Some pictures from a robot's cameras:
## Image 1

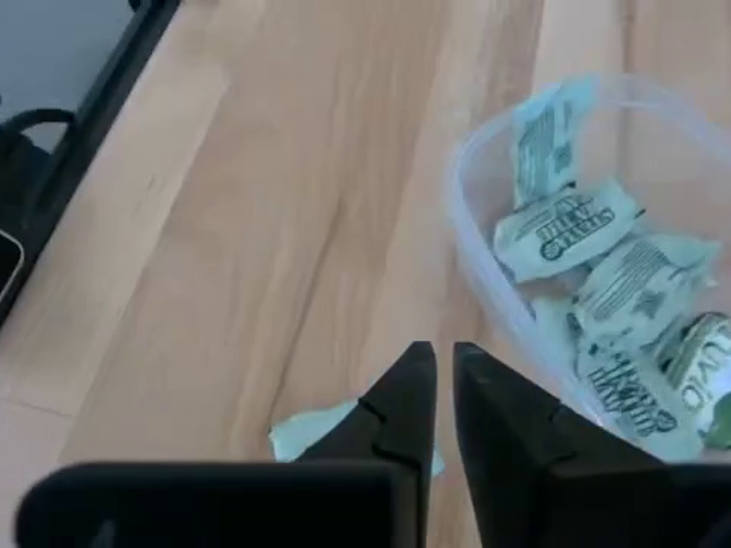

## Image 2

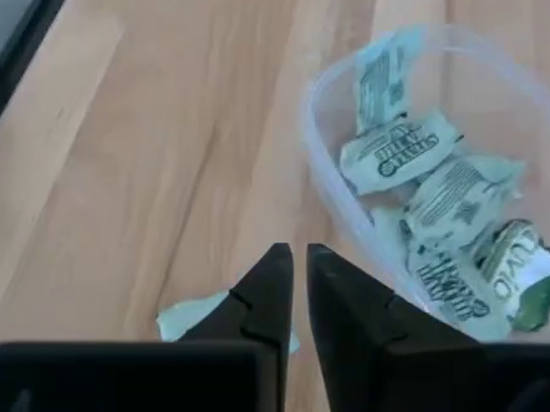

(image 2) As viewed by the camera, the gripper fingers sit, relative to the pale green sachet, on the left.
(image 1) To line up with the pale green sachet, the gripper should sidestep right.
